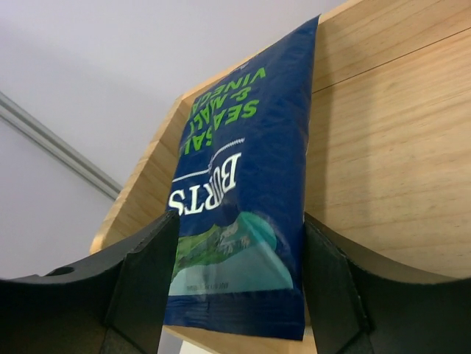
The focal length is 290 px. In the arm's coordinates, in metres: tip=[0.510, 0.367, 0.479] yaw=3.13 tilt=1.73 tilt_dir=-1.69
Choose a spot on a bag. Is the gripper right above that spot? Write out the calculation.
Bag: pixel (243, 184)
Where the gripper would land: (234, 217)
Error right in the image ≈ 0.019 m
Error up in the image ≈ -0.007 m, after correcting for the viewing angle (in raw pixels, the point is above the landing spot)
Image right, in the arm's axes = (cos(yaw), sin(yaw)) = (cos(3.13), sin(3.13)) = (-1.000, 0.012)
Image up, in the arm's axes = (-sin(yaw), cos(yaw)) = (-0.012, -1.000)
Move = error right · image right + error up · image up = 0.019 · (-1.000, 0.012) + (-0.007) · (-0.012, -1.000) = (-0.019, 0.007) m
Target = tip + move = (0.510, 0.367) + (-0.019, 0.007) = (0.491, 0.374) m
Distance to move = √((-0.019)² + 0.007²) = 0.02025 m
Lined up (within 0.02 m)? 0.02025 ≥ 0.02, so no
